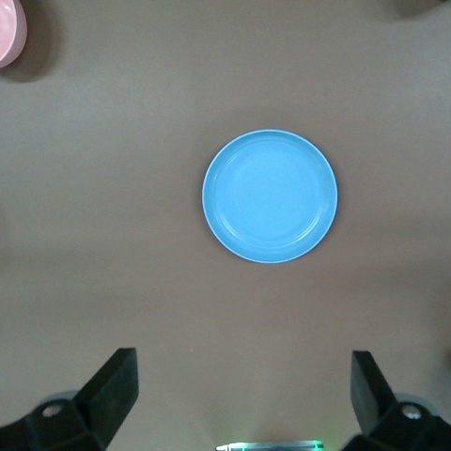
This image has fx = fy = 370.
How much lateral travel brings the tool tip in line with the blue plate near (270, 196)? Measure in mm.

12 to the right

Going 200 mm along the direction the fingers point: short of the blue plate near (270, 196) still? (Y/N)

Y

